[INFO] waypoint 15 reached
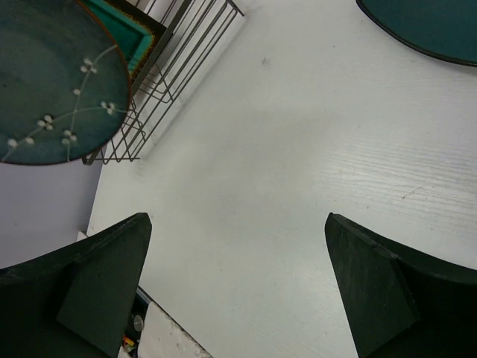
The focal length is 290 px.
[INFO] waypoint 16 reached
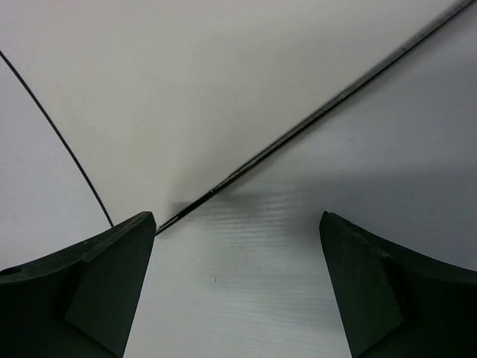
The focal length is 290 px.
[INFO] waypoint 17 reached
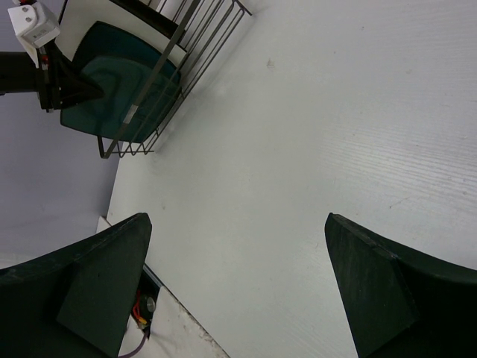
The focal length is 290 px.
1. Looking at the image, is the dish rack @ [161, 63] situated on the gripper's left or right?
Left.
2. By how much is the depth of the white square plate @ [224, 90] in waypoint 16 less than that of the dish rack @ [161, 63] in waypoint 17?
12 inches.
